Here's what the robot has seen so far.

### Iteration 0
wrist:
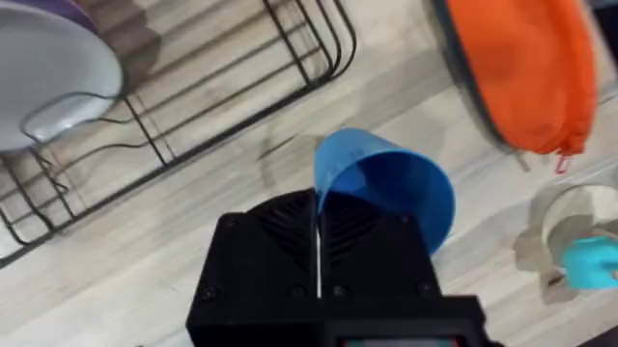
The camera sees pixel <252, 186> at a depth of 0.371 metres.

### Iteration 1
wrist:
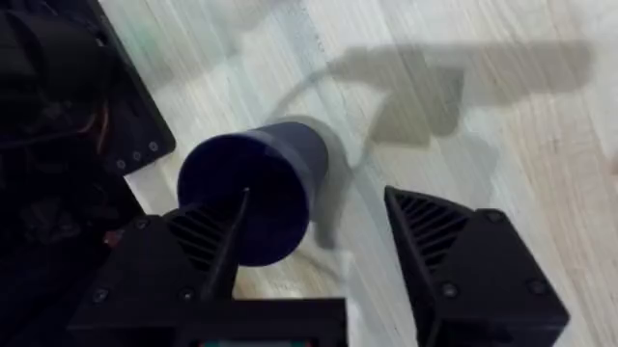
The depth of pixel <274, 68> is 0.272 metres.
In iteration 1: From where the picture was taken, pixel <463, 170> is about 0.258 metres away.
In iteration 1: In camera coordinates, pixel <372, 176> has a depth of 0.276 metres.
